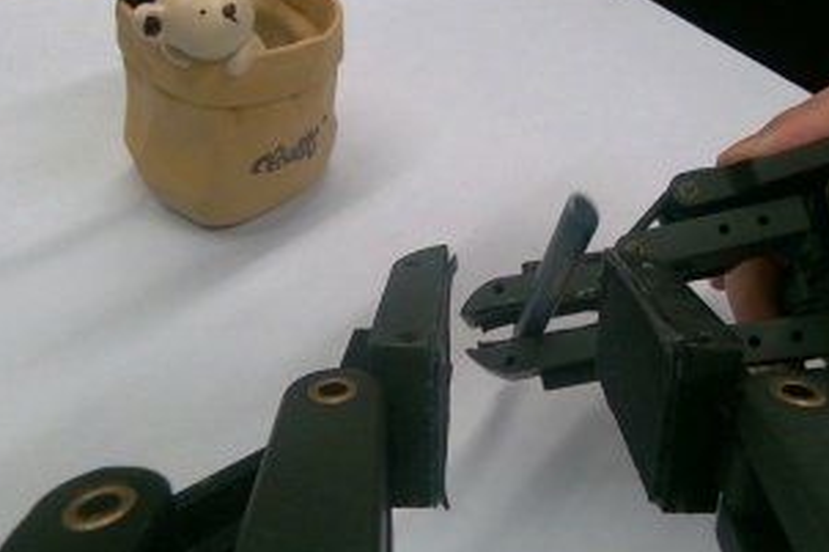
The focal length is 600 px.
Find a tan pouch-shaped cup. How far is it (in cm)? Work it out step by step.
Location: (229, 135)
Edges: (127, 101), (333, 87)
Apparent size = sqrt((333 - 127)**2 + (101 - 87)**2) = 206 px
Actual size ~ 7.4 cm
Depth = focal length * actual size / apparent size = 600 * 7.4 / 206 = 21.6 cm
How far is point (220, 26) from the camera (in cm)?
17.5
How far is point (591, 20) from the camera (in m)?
0.430
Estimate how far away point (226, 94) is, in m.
0.199
